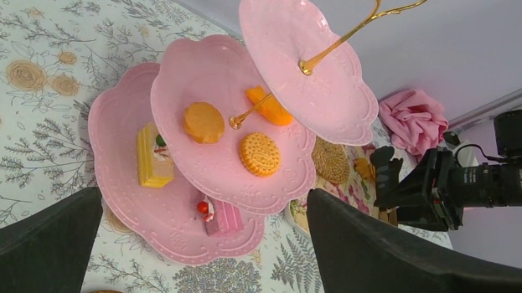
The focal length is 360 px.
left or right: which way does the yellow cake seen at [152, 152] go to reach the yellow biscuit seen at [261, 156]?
right
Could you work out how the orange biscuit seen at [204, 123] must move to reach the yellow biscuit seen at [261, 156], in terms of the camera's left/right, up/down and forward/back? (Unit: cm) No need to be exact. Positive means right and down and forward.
6, 3, 3
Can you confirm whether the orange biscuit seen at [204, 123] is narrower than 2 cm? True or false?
false
